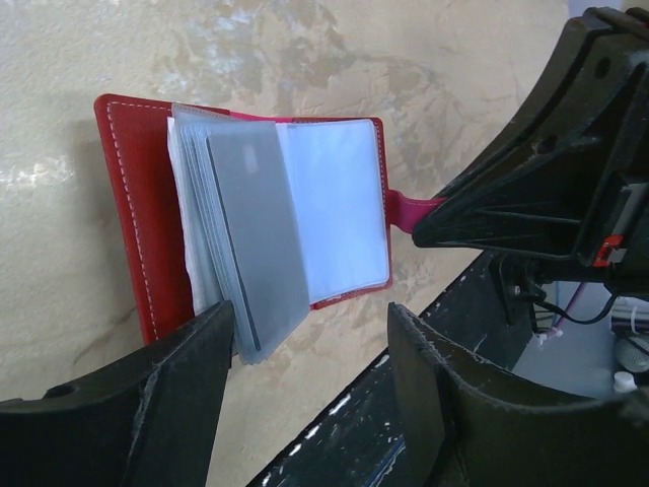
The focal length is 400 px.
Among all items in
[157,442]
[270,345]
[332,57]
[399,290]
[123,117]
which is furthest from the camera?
[399,290]

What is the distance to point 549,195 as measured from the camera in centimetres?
18.8

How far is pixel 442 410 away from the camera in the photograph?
7.9 centimetres

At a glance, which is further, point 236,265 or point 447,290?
point 447,290

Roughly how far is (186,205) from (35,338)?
2.74 inches

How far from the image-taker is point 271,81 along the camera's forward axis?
20.1 centimetres

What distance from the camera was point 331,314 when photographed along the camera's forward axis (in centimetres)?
23.1

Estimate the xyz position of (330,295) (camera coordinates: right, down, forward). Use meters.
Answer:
(-0.001, 0.026, 0.212)

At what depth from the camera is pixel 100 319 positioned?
14.9cm

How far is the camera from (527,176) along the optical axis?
0.595 feet

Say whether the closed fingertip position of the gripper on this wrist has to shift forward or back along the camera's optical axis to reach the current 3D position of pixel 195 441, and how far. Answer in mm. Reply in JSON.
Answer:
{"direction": "back", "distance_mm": 45}

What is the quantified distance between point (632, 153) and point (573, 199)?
32 mm

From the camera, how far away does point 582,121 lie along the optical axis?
6.04 inches

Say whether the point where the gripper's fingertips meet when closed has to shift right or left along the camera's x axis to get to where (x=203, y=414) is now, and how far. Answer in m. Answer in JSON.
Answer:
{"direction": "left", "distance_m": 0.028}

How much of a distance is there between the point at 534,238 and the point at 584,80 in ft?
0.26

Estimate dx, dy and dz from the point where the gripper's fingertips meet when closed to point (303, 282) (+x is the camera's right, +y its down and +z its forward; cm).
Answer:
(-0.5, -0.8, 3.8)

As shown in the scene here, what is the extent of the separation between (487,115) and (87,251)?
0.35 meters

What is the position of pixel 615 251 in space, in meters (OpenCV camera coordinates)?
(0.132, 0.002, 0.182)

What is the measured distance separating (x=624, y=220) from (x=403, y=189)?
0.14 meters

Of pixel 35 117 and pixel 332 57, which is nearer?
pixel 35 117

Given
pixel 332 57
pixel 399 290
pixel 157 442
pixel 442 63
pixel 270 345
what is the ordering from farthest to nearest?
pixel 442 63
pixel 399 290
pixel 332 57
pixel 270 345
pixel 157 442

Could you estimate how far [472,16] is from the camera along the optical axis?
1.136ft

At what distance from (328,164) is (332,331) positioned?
0.10 m

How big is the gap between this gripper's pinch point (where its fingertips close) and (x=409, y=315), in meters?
0.04

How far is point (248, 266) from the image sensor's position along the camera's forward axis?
153mm

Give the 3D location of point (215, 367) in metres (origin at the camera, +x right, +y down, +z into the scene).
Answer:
(-0.035, 0.037, 0.121)
